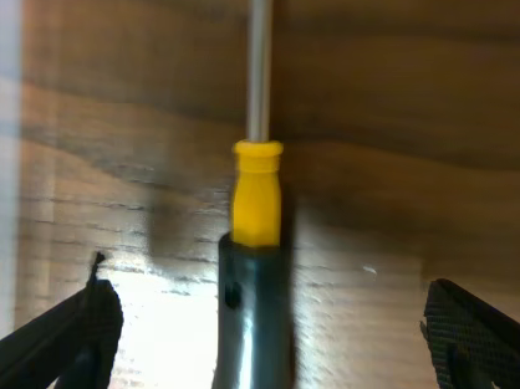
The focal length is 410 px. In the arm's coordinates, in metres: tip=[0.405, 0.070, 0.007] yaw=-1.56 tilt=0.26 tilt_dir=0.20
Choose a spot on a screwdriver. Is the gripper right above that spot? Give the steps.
Screwdriver: at (254, 213)
Spot straight below the gripper: (269, 311)
Error right in the image ≈ -0.004 m
Error up in the image ≈ 0.023 m
Image right, in the arm's axes = (cos(yaw), sin(yaw)) = (cos(-1.56), sin(-1.56)) = (0.011, -1.000)
Image up, in the arm's axes = (-sin(yaw), cos(yaw)) = (1.000, 0.011)
Move = error right × image right + error up × image up = -0.004 × (0.011, -1.000) + 0.023 × (1.000, 0.011) = (0.023, 0.004) m
Target = tip + move = (0.405, 0.070) + (0.023, 0.004) = (0.428, 0.074) m
Distance to move = √(0.023² + 0.004²) = 0.023 m
Lined up (within 0.02 m)? 0.023 ≥ 0.02, so no
